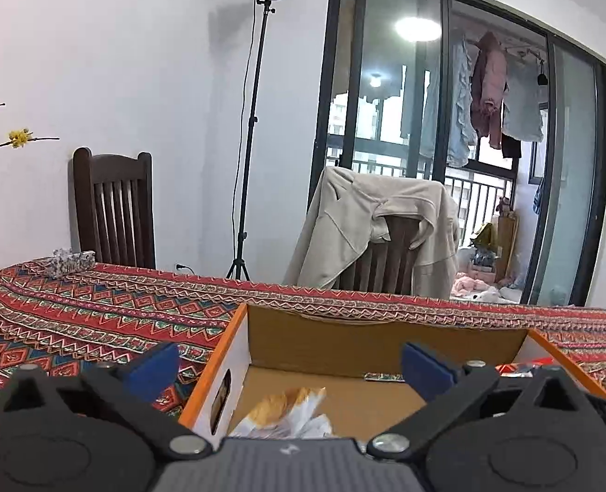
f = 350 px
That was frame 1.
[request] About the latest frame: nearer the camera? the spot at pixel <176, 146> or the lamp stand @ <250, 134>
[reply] the spot at pixel <176, 146>
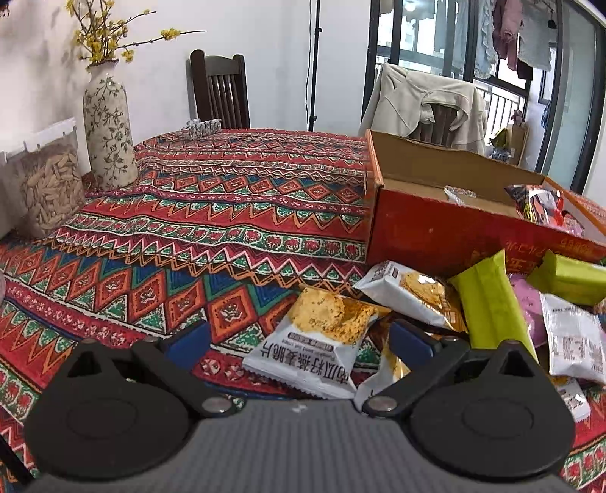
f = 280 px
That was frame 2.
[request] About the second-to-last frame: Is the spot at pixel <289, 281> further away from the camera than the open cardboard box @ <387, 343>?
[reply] yes
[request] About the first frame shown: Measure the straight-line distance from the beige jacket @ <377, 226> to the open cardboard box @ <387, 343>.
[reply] about 0.84 meters
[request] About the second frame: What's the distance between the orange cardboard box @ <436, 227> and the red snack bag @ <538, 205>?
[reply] about 0.21 meters
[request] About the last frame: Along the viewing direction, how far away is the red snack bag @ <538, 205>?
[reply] about 0.26 meters
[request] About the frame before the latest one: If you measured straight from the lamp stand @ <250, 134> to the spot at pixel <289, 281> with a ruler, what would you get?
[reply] about 0.78 meters
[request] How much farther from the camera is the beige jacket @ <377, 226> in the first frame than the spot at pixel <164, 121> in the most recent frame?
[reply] 0.53 meters
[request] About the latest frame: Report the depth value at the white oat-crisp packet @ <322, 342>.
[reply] about 0.14 meters
